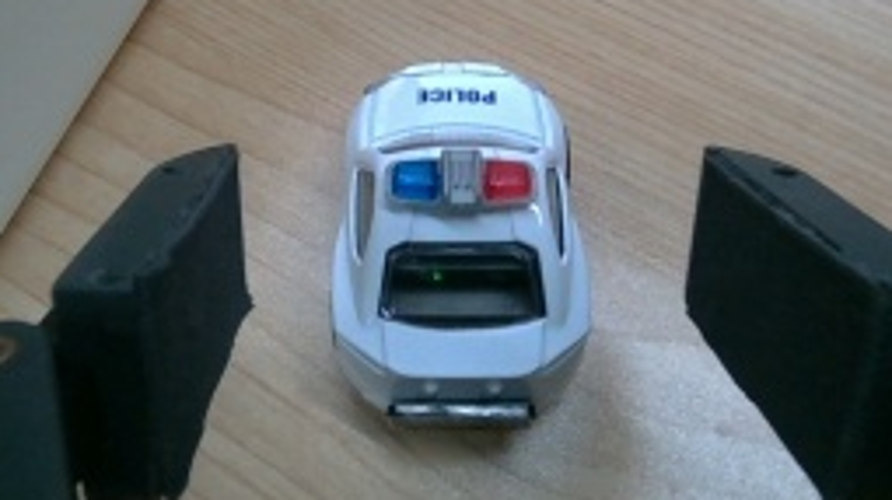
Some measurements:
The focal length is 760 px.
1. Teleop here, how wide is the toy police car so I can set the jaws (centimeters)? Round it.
roughly 4 cm
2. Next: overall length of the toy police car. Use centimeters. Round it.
roughly 6 cm
